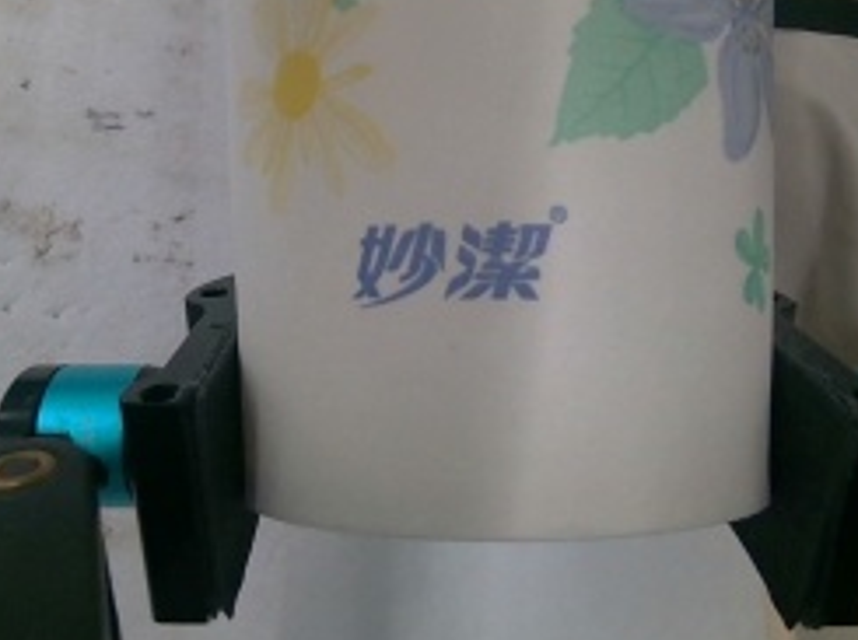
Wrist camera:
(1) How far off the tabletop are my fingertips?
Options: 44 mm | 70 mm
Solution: 70 mm
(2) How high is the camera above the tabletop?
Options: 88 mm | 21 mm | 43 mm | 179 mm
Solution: 179 mm
